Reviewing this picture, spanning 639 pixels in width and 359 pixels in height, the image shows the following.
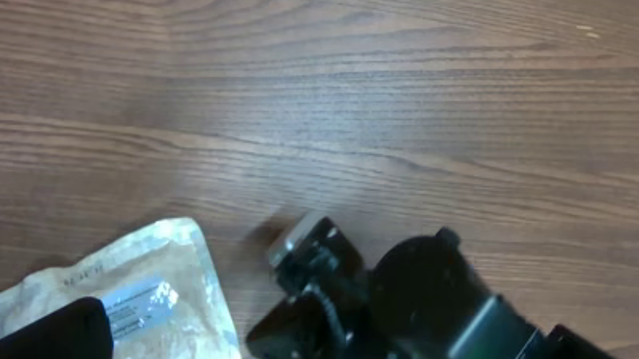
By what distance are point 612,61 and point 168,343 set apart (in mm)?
480

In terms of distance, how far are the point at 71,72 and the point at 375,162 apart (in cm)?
24.8

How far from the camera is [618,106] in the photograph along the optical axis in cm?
49.6

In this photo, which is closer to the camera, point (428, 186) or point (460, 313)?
point (460, 313)

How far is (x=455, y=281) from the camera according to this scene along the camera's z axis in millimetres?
255

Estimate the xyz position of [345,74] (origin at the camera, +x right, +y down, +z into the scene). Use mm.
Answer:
(23, -91, 445)

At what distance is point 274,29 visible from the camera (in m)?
0.434

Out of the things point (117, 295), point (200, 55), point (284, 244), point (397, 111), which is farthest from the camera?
point (397, 111)

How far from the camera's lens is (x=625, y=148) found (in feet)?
1.632

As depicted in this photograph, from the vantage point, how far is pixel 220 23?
0.426 meters

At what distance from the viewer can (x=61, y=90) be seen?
0.406 metres

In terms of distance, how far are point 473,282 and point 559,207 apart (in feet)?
0.922

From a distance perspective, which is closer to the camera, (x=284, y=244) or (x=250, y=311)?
(x=284, y=244)

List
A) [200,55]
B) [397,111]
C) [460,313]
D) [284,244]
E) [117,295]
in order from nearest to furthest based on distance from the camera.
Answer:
[460,313] → [284,244] → [117,295] → [200,55] → [397,111]

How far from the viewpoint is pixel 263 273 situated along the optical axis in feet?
1.424

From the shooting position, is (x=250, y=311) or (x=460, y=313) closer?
(x=460, y=313)

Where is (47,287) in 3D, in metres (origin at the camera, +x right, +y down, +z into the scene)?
(-0.192, 0.076, 0.397)

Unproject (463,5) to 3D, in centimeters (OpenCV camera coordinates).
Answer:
(13.5, -16.2, 46.4)

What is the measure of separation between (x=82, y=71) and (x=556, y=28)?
16.69 inches

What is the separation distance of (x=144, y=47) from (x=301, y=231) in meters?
0.195

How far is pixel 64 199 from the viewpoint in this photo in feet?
1.338

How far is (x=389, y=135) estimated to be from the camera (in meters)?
0.452

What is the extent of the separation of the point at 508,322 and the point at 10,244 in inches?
13.75
